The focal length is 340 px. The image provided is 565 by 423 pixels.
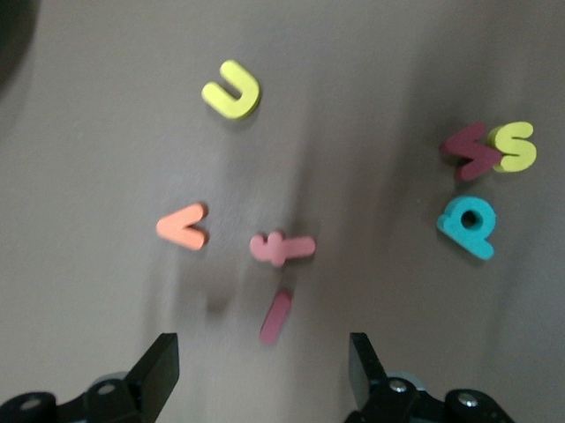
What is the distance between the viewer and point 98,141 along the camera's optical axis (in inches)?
6.98

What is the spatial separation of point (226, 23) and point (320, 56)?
50 mm

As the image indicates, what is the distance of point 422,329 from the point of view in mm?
186

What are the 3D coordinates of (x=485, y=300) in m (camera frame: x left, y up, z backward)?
(-0.108, -0.047, -0.184)

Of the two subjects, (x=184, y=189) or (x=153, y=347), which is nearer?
(x=153, y=347)

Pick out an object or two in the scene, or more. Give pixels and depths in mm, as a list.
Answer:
- pink t-like letter (281, 248): 176 mm
- dark red letter (471, 150): 171 mm

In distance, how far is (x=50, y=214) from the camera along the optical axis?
0.593 ft

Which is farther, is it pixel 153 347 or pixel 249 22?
pixel 249 22

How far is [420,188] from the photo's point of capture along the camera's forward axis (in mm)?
180

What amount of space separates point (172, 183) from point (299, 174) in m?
0.067

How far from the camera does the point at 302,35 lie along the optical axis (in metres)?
0.173

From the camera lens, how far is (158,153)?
0.178m

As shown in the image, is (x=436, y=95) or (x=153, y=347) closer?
(x=153, y=347)

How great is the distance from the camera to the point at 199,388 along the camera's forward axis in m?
0.189

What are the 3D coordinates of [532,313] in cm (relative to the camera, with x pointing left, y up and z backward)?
(-13.5, -5.3, -18.4)

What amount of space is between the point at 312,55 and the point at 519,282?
0.536ft

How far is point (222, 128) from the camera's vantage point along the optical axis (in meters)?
0.177
